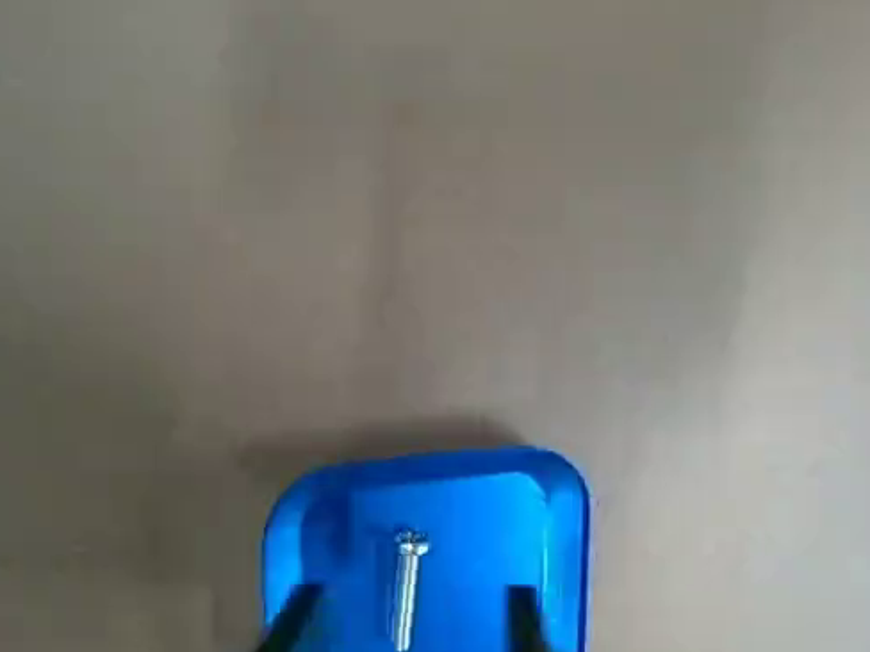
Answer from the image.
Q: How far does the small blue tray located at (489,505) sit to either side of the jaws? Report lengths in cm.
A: 1.7 cm to the right
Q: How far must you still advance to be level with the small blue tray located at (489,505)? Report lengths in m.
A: 0.034 m
